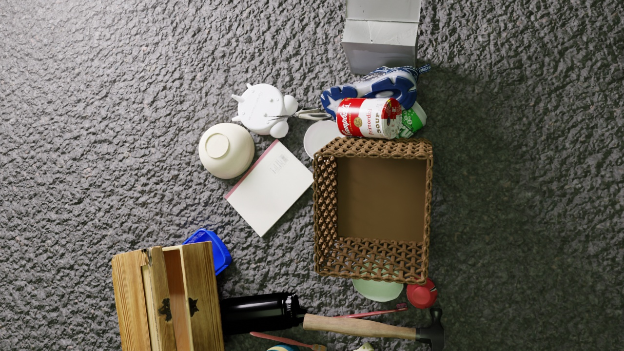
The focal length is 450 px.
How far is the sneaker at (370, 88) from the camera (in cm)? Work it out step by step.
Edge pixels: (320, 98), (416, 85)
Physical size across the view ≈ 23.1 cm
Apparent size = √((416 - 320)² + (98 - 85)²) = 97 px
Distance from the camera = focal length × physical size / apparent size = 450 × 23.1 / 97 = 107.2 cm
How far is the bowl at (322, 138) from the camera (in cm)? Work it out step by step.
Edge pixels: (304, 148), (337, 124)
Physical size across the view ≈ 10.1 cm
Apparent size = √((337 - 304)² + (148 - 124)²) = 41 px
Distance from the camera = focal length × physical size / apparent size = 450 × 10.1 / 41 = 110.9 cm
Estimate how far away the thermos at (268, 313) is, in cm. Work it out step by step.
Edge pixels: (221, 319), (306, 310)
Physical size across the view ≈ 20.3 cm
Apparent size = √((306 - 221)² + (319 - 310)²) = 85 px
Distance from the camera = focal length × physical size / apparent size = 450 × 20.3 / 85 = 107.5 cm
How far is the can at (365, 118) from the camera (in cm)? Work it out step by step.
Edge pixels: (336, 118), (401, 118)
Physical size across the view ≈ 14.2 cm
Apparent size = 401 - 336 = 65 px
Distance from the camera = focal length × physical size / apparent size = 450 × 14.2 / 65 = 98.3 cm
